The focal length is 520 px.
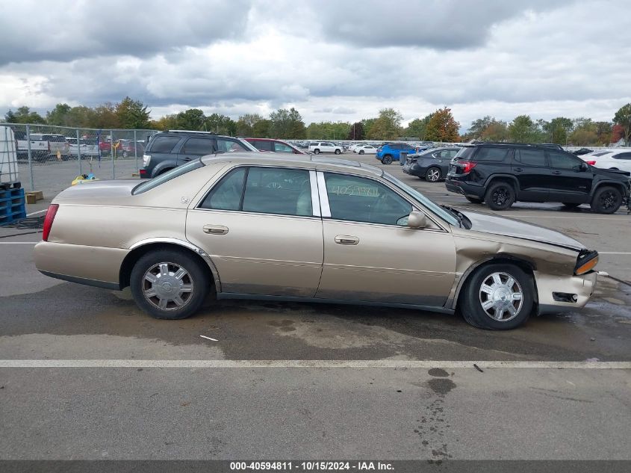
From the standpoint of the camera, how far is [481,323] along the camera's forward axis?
496 centimetres

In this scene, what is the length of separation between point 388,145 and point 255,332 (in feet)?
125

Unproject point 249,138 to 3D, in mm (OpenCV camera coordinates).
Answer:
(-2428, -3614, 19219)

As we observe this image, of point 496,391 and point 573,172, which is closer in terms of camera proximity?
point 496,391

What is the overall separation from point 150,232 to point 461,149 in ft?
40.6

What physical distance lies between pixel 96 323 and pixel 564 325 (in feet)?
15.1

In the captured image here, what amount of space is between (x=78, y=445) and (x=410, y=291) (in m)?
2.98

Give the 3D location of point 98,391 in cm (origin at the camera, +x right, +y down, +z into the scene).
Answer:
(-151, 108, 362)

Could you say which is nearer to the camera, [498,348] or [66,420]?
[66,420]

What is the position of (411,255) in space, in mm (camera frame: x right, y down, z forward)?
(878, 177, 4742)

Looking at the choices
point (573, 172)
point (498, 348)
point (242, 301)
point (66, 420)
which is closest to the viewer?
point (66, 420)

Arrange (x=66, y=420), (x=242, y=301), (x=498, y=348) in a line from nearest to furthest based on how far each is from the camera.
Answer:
(x=66, y=420) → (x=498, y=348) → (x=242, y=301)

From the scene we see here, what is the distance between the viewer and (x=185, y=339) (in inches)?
180

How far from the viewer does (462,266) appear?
4.82 metres

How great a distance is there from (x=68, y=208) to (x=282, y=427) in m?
3.08

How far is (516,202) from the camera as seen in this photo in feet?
54.1

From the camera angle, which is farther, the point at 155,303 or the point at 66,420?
the point at 155,303

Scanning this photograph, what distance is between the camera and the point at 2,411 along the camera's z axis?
331cm

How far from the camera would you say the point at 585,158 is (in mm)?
23234

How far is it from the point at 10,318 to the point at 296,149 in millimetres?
13859

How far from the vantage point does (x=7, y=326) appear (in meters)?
4.73

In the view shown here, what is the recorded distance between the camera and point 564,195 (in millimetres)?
13938

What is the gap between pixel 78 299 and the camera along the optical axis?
557cm
